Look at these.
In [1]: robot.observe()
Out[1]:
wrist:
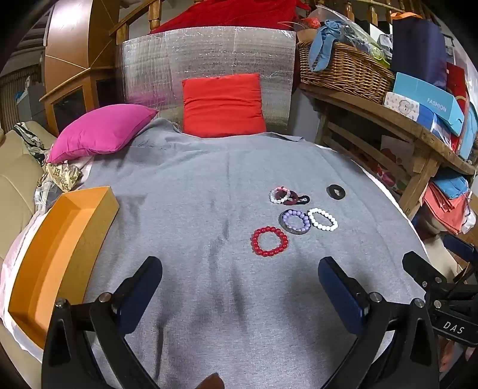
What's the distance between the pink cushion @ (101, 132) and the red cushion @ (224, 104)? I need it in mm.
577mm
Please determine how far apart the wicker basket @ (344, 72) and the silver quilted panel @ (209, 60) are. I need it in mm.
668mm
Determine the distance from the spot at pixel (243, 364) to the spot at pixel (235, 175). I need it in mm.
412mm
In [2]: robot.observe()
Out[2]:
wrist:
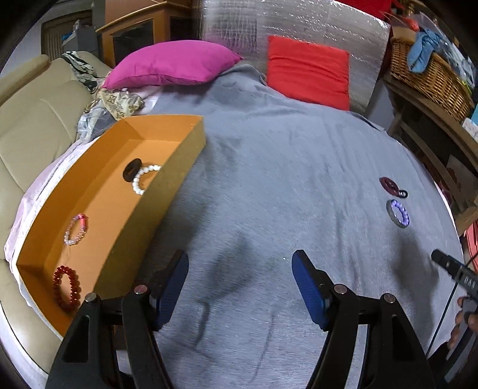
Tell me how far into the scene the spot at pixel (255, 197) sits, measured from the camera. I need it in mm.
260mm
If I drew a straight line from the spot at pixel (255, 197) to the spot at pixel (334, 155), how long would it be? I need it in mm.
211mm
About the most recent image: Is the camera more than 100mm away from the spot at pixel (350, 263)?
yes
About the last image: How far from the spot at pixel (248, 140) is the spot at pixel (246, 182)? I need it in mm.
120mm
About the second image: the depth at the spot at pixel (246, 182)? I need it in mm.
277mm
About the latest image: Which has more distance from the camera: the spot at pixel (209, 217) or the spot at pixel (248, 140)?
the spot at pixel (248, 140)
